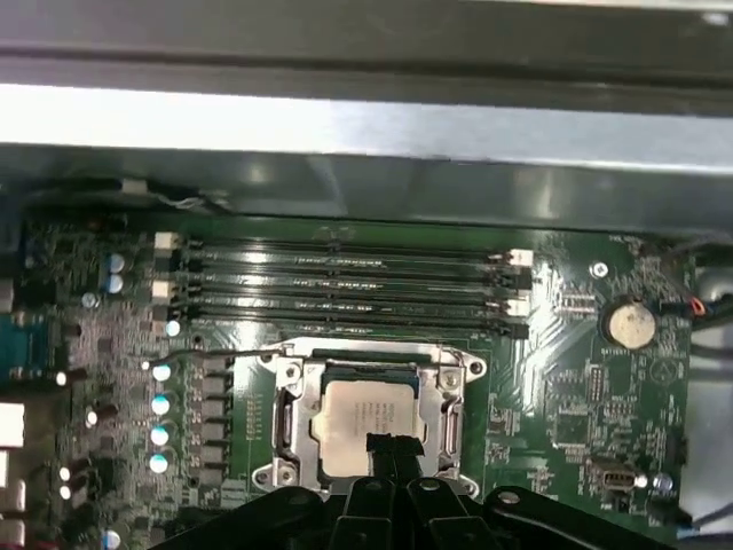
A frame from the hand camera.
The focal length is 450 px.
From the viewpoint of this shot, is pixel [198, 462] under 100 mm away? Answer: no
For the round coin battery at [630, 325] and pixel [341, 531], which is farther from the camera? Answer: round coin battery at [630, 325]
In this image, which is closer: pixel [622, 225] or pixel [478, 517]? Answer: pixel [478, 517]
